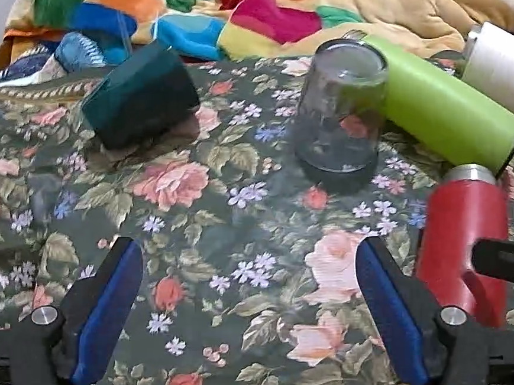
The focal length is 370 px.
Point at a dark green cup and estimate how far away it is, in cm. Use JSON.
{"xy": [143, 103], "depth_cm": 27.4}
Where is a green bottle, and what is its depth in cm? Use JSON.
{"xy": [445, 111], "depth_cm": 25.2}
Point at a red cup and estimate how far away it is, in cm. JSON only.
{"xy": [462, 241], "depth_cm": 17.6}
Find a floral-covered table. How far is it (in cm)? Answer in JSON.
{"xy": [190, 241], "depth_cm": 24.5}
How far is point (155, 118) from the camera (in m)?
0.289
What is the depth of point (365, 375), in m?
0.179
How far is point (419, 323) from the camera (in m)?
0.070
